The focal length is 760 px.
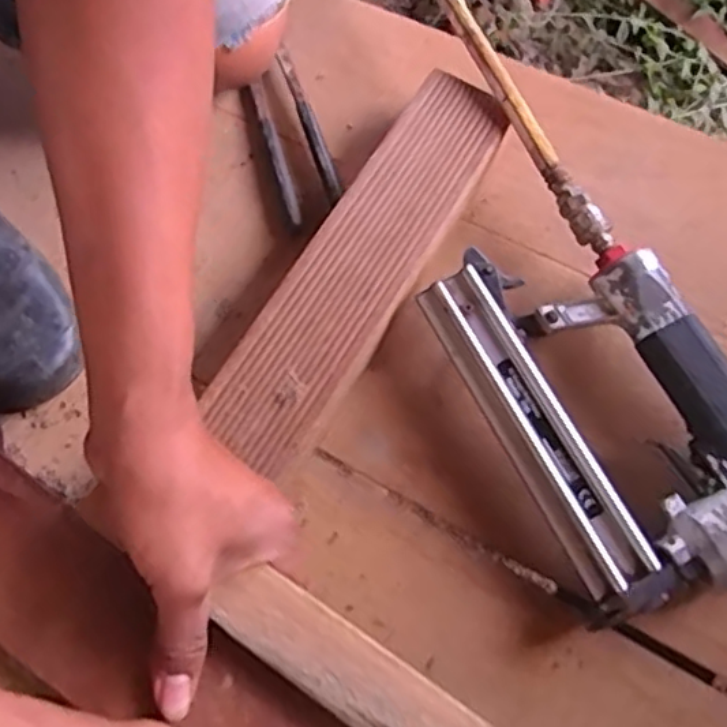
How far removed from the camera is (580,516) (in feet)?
1.47

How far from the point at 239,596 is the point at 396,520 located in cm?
13.4

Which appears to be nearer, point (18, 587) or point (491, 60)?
point (18, 587)

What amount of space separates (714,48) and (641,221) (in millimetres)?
1506

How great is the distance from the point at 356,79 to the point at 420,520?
334mm

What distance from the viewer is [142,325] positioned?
0.34m

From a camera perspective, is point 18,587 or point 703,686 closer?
point 18,587

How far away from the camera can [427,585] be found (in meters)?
0.48

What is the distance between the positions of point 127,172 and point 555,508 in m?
0.30

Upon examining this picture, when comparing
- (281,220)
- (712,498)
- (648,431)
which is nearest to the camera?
(712,498)

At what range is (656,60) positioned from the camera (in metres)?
1.72

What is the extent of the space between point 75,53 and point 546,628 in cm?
39.4

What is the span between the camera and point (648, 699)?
458mm

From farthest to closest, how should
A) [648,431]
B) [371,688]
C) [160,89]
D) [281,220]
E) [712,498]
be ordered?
[281,220], [648,431], [712,498], [371,688], [160,89]

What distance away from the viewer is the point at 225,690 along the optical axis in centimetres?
37.8

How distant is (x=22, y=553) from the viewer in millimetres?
399

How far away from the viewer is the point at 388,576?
1.573 ft

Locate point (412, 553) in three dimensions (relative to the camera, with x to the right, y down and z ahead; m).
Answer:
(0.028, 0.109, 0.480)

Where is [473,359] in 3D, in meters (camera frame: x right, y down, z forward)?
(0.066, -0.005, 0.465)

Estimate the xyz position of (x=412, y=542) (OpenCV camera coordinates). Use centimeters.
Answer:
(2.8, 10.3, 48.1)

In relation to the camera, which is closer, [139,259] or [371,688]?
[139,259]

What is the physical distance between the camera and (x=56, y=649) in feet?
1.25

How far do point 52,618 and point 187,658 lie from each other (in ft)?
0.24
